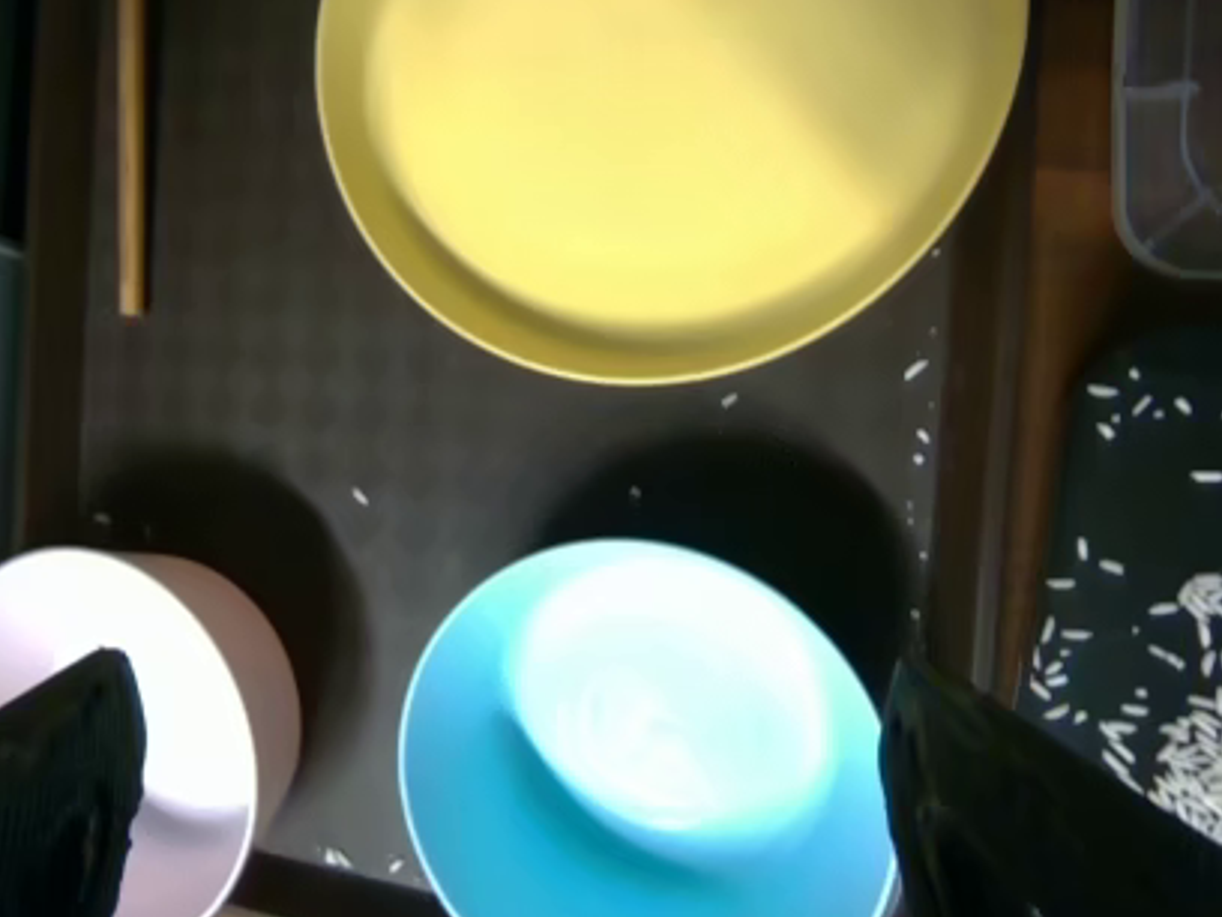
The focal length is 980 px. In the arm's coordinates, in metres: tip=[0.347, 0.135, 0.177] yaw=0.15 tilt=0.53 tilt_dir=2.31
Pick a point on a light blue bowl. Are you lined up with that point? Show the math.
Light blue bowl: at (564, 834)
Spot straight below the gripper: (708, 514)
Offset right in the image ≈ -0.039 m
Offset up in the image ≈ -0.092 m
Image right, in the arm's axes = (cos(yaw), sin(yaw)) = (cos(0.15), sin(0.15)) = (0.989, 0.149)
Image up, in the arm's axes = (-sin(yaw), cos(yaw)) = (-0.149, 0.989)
Move = offset right · image right + offset up · image up = -0.039 · (0.989, 0.149) + (-0.092) · (-0.149, 0.989) = (-0.025, -0.097) m
New position = tip + move = (0.347, 0.135) + (-0.025, -0.097) = (0.322, 0.038) m
Length of the move = √((-0.025)² + (-0.097)²) = 0.100 m
Lined up (within 0.02 m)? 0.100 ≥ 0.02, so no
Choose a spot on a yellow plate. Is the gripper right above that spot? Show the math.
Yellow plate: at (672, 43)
Spot straight below the gripper: (708, 514)
Offset right in the image ≈ -0.011 m
Offset up in the image ≈ 0.130 m
Image right, in the arm's axes = (cos(yaw), sin(yaw)) = (cos(0.15), sin(0.15)) = (0.989, 0.149)
Image up, in the arm's axes = (-sin(yaw), cos(yaw)) = (-0.149, 0.989)
Move = offset right · image right + offset up · image up = -0.011 · (0.989, 0.149) + 0.130 · (-0.149, 0.989) = (-0.030, 0.127) m
New position = tip + move = (0.347, 0.135) + (-0.030, 0.127) = (0.317, 0.262) m
Length of the move = √((-0.030)² + 0.127²) = 0.130 m
Lined up (within 0.02 m)? 0.130 ≥ 0.02, so no
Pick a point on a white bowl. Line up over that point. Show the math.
White bowl: at (73, 600)
Spot straight below the gripper: (708, 514)
Offset right in the image ≈ -0.193 m
Offset up in the image ≈ -0.034 m
Image right, in the arm's axes = (cos(yaw), sin(yaw)) = (cos(0.15), sin(0.15)) = (0.989, 0.149)
Image up, in the arm's axes = (-sin(yaw), cos(yaw)) = (-0.149, 0.989)
Move = offset right · image right + offset up · image up = -0.193 · (0.989, 0.149) + (-0.034) · (-0.149, 0.989) = (-0.186, -0.062) m
New position = tip + move = (0.347, 0.135) + (-0.186, -0.062) = (0.161, 0.073) m
Length of the move = √((-0.186)² + (-0.062)²) = 0.196 m
Lined up to begin with (within 0.02 m)? 0.196 ≥ 0.02, so no
